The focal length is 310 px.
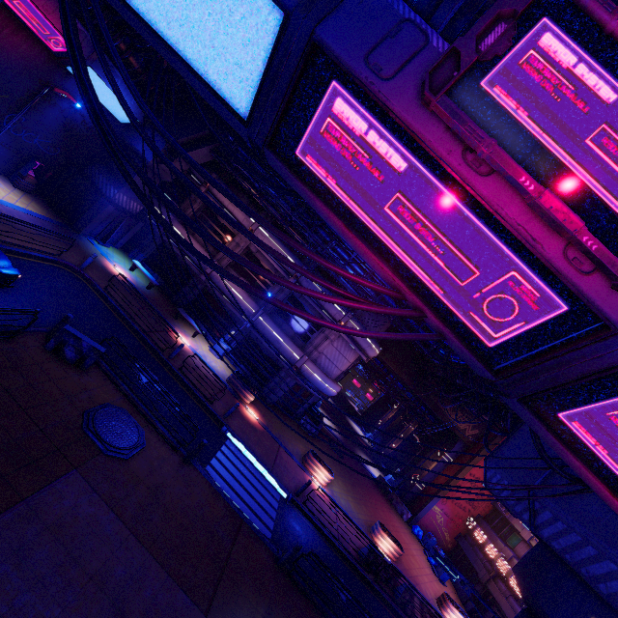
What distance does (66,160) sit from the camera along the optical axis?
19703mm

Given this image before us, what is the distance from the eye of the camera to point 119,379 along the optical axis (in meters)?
12.4

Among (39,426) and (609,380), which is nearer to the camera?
(609,380)

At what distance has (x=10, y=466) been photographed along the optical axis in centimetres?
686

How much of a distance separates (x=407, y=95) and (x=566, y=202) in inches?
77.9

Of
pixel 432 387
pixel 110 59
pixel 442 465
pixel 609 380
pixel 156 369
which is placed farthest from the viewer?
pixel 442 465

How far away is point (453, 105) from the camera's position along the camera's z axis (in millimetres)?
3059

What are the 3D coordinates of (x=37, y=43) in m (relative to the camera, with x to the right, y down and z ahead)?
(-12.78, -12.46, 14.52)

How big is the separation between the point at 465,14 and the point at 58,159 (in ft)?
79.4

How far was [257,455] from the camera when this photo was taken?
16.2 m

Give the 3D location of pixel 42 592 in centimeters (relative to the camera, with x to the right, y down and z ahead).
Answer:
(-494, 525, 572)

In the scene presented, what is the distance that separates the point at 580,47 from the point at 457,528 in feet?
119

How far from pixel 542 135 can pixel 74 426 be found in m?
11.9

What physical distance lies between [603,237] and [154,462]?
12267mm

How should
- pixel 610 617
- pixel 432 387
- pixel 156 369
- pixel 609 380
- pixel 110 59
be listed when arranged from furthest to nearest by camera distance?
pixel 432 387 > pixel 110 59 > pixel 156 369 > pixel 610 617 > pixel 609 380

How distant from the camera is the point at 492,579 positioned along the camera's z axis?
23.7 m

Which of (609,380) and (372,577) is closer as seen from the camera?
(609,380)

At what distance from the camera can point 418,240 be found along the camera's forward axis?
158 inches

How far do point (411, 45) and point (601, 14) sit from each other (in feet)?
5.44

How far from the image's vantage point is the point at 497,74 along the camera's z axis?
120 inches

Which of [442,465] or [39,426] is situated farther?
[442,465]

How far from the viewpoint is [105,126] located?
4.72 metres

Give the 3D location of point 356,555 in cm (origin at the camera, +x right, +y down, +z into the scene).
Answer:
(253, 1306, 1636)
